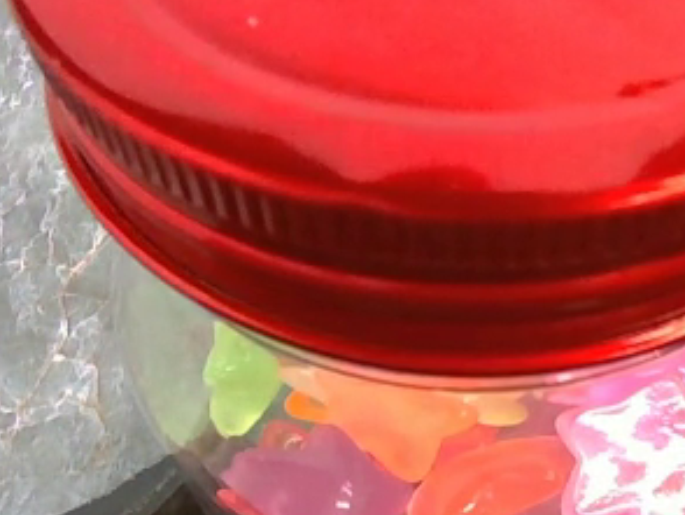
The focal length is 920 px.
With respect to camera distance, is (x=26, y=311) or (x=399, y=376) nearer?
(x=399, y=376)

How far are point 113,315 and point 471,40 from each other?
0.172 meters

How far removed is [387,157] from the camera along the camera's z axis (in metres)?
0.047

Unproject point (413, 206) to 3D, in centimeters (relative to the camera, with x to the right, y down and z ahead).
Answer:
(0.4, -0.2, 4.5)

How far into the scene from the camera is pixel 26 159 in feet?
0.807

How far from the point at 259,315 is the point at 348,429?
0.65 inches

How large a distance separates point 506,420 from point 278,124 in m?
0.028

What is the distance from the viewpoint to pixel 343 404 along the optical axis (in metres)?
0.066

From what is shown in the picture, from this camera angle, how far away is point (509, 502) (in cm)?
6.8

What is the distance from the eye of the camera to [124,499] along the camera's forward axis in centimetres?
10.9

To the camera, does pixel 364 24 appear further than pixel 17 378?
No

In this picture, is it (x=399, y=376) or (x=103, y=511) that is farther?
(x=103, y=511)

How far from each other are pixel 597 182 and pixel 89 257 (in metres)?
0.192

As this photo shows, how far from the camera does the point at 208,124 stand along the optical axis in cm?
5.0

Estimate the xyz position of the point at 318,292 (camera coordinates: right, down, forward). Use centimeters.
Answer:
(-0.1, 0.2, 5.1)

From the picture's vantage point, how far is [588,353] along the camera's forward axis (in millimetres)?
51

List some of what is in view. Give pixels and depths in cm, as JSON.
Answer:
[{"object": "candies", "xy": [432, 483], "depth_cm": 6.8}, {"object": "red screw lid", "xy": [469, 19], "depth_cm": 5.4}]

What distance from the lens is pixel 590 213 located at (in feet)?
0.144
